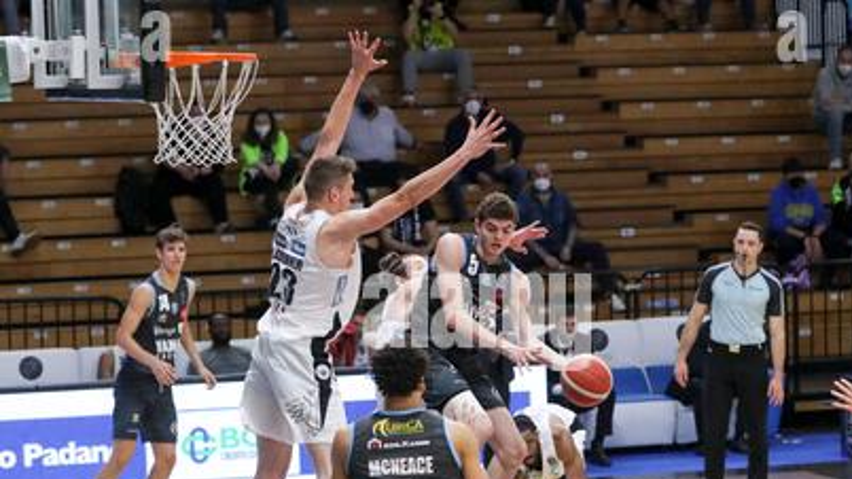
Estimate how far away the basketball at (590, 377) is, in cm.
1062.5
